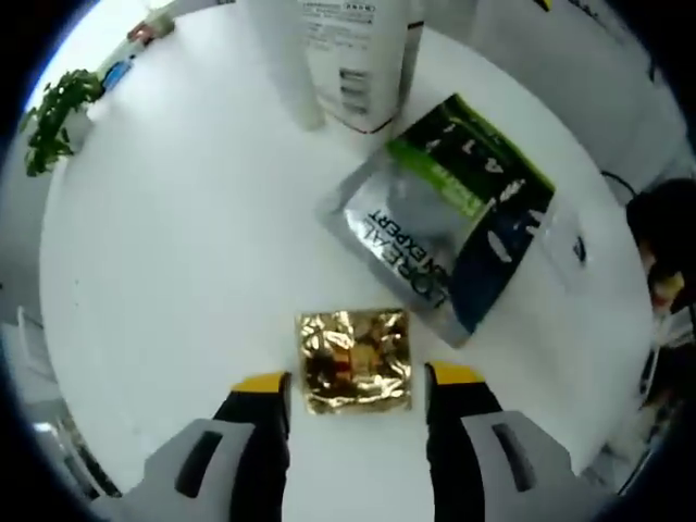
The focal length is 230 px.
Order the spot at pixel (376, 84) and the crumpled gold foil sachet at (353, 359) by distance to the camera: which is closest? the spot at pixel (376, 84)
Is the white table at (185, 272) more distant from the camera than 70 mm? yes
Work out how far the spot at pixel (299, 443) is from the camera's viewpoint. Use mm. around 114 mm
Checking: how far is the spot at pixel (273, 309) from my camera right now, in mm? around 129 mm
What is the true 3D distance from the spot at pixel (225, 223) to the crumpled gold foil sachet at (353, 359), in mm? around 120 mm
